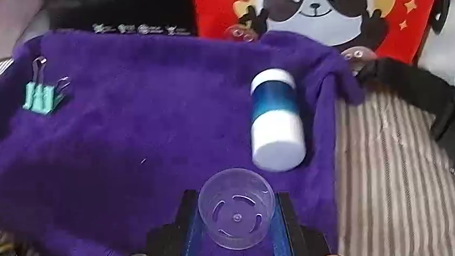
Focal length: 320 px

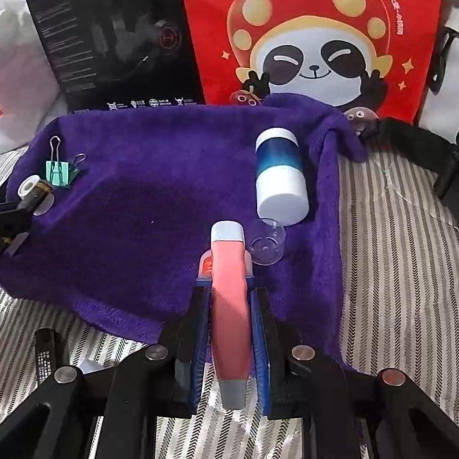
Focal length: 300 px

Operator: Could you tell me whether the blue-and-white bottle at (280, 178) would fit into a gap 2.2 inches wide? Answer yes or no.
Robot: yes
